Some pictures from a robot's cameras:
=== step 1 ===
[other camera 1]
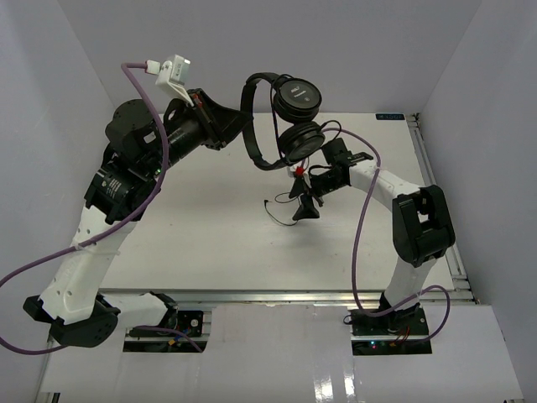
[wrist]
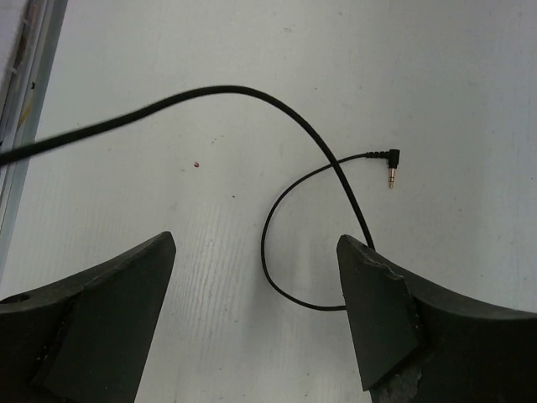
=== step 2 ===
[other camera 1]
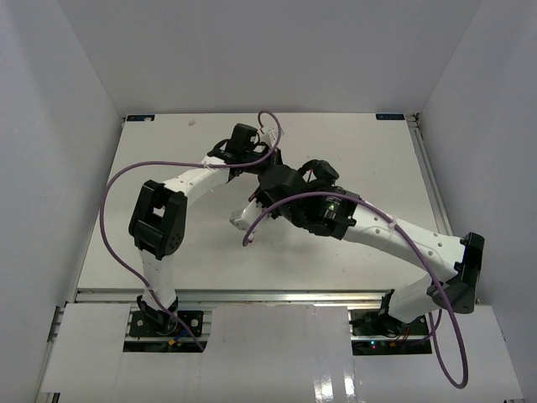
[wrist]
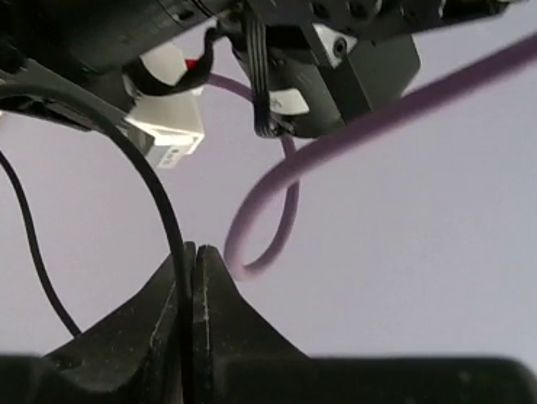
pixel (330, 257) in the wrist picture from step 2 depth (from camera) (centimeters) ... 66.1
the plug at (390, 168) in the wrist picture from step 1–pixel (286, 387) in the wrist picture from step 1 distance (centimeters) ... 17.2
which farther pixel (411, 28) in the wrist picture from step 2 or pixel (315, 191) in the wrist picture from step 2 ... pixel (315, 191) in the wrist picture from step 2
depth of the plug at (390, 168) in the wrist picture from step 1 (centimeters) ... 24.1
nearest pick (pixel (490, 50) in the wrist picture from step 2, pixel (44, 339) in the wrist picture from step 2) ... pixel (490, 50) in the wrist picture from step 2
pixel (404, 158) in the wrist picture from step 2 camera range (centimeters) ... 63.7
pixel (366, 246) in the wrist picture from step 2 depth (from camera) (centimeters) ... 65.5
